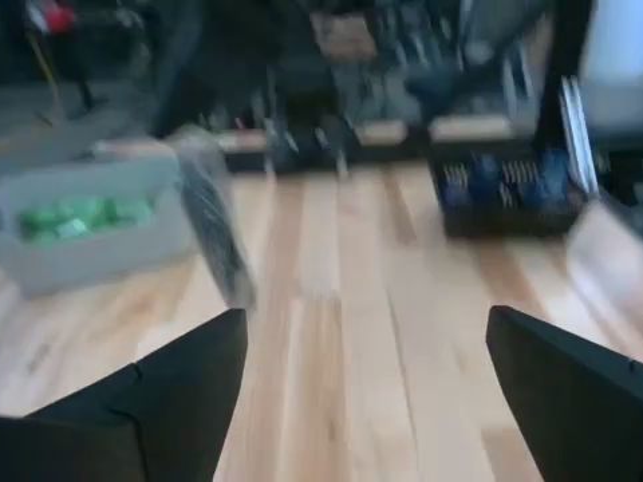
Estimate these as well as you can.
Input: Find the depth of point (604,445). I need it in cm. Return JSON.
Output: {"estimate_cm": 6.7}
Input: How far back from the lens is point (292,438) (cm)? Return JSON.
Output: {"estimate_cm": 28.8}
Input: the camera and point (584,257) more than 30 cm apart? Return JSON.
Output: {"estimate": true}
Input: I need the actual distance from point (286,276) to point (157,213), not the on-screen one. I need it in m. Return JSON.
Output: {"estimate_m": 0.145}
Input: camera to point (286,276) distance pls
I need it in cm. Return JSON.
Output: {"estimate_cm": 44.4}
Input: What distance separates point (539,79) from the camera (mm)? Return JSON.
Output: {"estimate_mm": 612}
